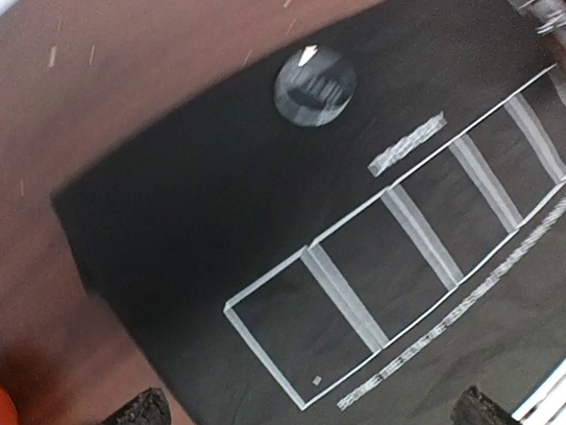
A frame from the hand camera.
From point (546, 201), how far is point (305, 139), in cm?
Approx. 22.5 cm.
Tell me how far into the scene point (248, 384) sits, measured from the camera. Report lengths in cm.
Approx. 23.3 cm.
At what distance from the camera does point (523, 7) appear, in cm?
Approx. 29.7 cm.
In this picture, how far from the camera is point (136, 14), in cm?
Approx. 30.5 cm.
Range to point (186, 27), in cm?
Approx. 29.8 cm.
Find the depth of point (222, 136). Report lengths in cm.
Approx. 27.0 cm.
Looking at this photo, what's the depth of point (305, 139), in cm?
Approx. 26.9 cm.
